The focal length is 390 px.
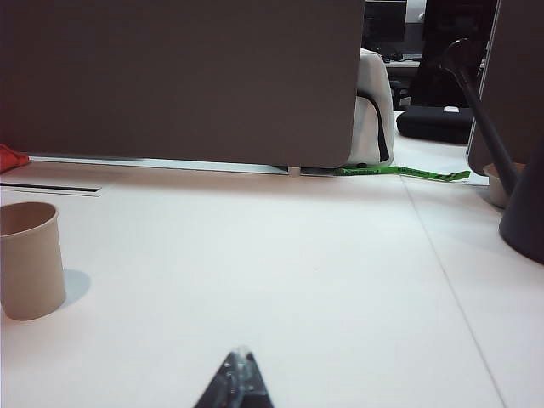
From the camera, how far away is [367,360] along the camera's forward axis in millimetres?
324

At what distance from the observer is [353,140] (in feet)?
2.47

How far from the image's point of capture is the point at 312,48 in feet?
2.07

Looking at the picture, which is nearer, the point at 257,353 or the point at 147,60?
the point at 257,353

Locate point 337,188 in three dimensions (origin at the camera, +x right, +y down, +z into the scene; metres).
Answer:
(0.107, -0.026, 0.685)

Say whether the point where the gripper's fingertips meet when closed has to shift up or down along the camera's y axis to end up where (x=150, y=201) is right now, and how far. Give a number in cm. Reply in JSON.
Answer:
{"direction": "up", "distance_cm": 4.0}

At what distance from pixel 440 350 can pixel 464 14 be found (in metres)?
2.73

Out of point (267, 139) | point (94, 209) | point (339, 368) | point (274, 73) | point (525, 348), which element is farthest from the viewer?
point (267, 139)

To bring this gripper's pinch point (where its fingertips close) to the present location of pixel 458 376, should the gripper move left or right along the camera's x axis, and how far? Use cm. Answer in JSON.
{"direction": "right", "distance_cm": 15.4}

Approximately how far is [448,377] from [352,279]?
14.4 cm

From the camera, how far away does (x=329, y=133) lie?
27.09 inches

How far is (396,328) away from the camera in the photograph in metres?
0.36

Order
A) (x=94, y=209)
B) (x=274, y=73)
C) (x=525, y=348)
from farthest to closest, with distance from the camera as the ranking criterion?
(x=274, y=73)
(x=94, y=209)
(x=525, y=348)

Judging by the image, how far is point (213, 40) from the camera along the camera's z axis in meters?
0.64

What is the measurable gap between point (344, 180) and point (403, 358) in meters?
0.43

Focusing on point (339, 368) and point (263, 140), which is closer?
point (339, 368)

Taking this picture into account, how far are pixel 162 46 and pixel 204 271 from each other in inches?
16.42

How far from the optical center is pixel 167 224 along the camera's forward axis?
546mm

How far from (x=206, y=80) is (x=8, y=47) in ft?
1.19

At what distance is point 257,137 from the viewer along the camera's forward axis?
706 millimetres

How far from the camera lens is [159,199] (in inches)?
24.77

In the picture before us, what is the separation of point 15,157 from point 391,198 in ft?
2.35

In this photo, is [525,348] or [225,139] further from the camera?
[225,139]

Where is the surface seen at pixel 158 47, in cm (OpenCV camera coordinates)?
(-20.0, -26.3, 65.6)

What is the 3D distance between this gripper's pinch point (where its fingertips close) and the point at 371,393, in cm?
24.0

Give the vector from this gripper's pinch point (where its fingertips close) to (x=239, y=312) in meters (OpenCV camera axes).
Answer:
(-0.028, 0.070, 0.282)

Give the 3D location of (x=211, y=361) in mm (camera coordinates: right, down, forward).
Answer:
(-54, 131, 321)
